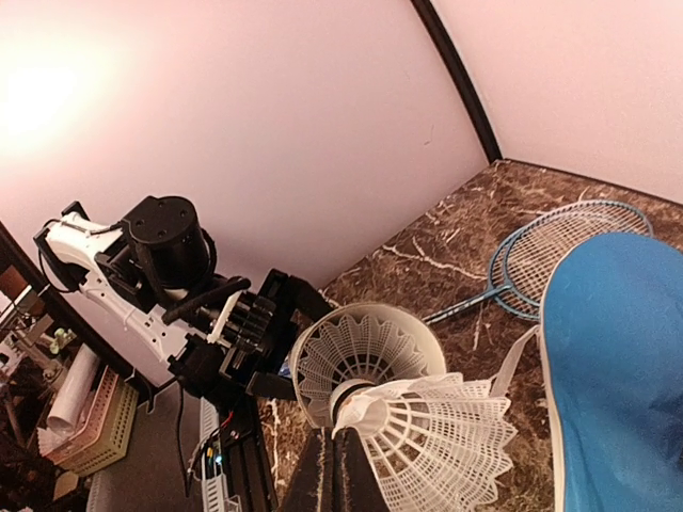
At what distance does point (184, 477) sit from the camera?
0.501 m

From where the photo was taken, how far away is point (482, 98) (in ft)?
2.405

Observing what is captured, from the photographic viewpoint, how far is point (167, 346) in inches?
19.84

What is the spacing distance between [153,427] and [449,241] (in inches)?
28.19

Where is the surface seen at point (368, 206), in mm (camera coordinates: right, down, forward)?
(79, -108, 777)

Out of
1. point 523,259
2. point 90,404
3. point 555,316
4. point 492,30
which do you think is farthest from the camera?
point 90,404

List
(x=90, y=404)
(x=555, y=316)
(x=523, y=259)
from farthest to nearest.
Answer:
1. (x=90, y=404)
2. (x=523, y=259)
3. (x=555, y=316)

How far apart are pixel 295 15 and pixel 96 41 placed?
1.271ft

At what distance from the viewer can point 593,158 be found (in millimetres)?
534

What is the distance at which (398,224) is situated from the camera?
0.814 metres

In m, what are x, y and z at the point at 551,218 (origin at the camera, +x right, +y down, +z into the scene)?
(0.352, -0.062, 0.513)

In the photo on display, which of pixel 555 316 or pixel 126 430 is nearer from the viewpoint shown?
pixel 555 316

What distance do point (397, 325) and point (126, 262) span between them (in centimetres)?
29.1

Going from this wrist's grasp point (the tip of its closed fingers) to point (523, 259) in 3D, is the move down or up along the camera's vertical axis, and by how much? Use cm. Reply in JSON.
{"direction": "up", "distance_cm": 4.8}

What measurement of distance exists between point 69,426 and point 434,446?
773 millimetres

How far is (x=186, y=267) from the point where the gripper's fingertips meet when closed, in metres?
0.226

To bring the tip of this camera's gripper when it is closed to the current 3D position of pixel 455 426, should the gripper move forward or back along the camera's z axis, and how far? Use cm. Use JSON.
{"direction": "forward", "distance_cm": 2.3}

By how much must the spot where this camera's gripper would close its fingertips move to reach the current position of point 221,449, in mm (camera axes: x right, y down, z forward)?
(-179, 260, 424)

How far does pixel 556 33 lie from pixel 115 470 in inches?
46.27

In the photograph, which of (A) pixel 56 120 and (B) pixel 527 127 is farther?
(B) pixel 527 127

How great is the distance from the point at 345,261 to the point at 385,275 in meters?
0.149

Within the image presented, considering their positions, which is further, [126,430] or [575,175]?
[126,430]

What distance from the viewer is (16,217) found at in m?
0.552

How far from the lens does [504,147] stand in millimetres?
782

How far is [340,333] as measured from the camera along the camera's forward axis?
0.538 ft

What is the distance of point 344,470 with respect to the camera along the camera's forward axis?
0.070m

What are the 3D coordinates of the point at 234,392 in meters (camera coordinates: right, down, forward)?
(-0.164, 0.228, 0.574)
